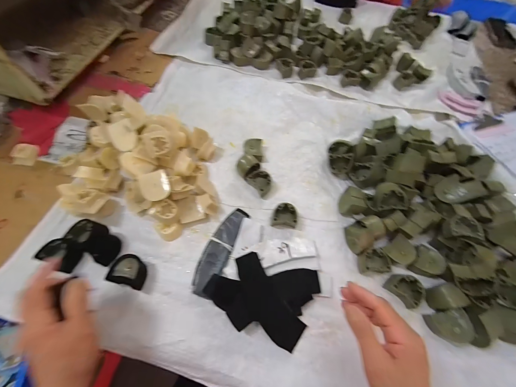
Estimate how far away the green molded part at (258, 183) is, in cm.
44.7
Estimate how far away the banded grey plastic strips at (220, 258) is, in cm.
38.8
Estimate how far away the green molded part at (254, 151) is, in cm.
48.0
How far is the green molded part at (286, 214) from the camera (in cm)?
41.7
